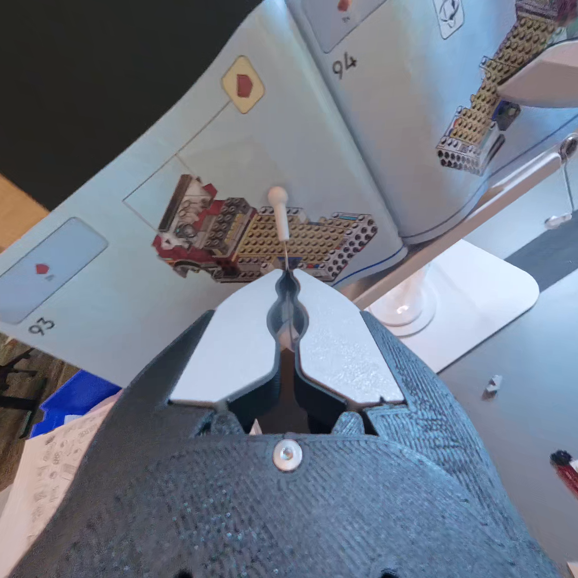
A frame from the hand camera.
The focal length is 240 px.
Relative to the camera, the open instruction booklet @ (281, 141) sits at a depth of 0.100 m.
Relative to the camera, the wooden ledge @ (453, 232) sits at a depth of 0.143 m.
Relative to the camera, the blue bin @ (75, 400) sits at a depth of 0.435 m.
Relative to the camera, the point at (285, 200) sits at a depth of 0.112 m.
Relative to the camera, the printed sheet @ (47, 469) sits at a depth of 0.339 m.
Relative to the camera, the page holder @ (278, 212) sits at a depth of 0.112 m.
